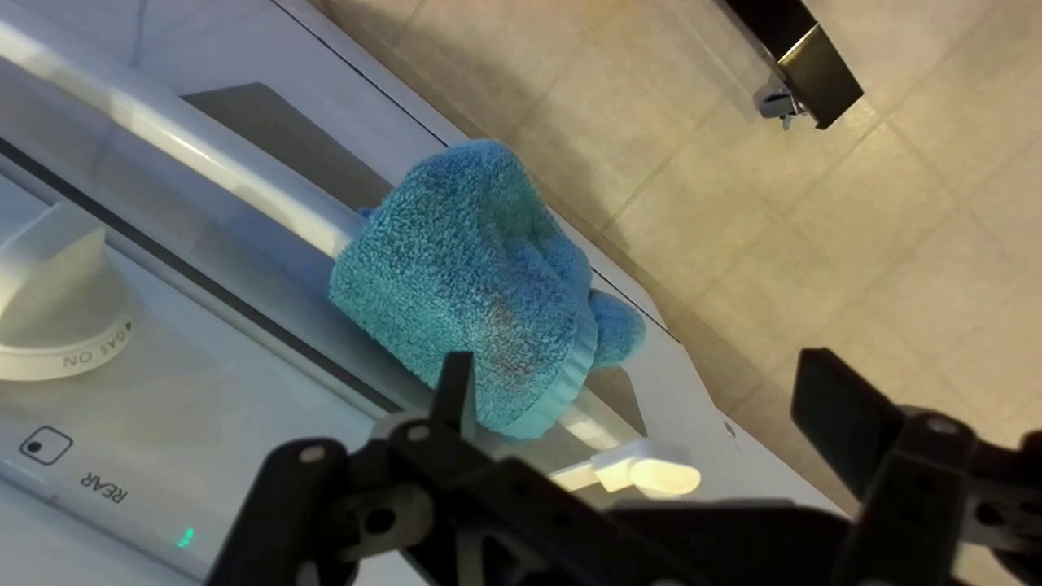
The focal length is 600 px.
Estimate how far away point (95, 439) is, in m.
0.166
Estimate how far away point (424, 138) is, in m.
0.665
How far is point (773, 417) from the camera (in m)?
1.153
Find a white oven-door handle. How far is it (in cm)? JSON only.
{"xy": [204, 152], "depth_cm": 23.5}
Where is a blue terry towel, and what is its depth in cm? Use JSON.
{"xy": [472, 286], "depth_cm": 25.2}
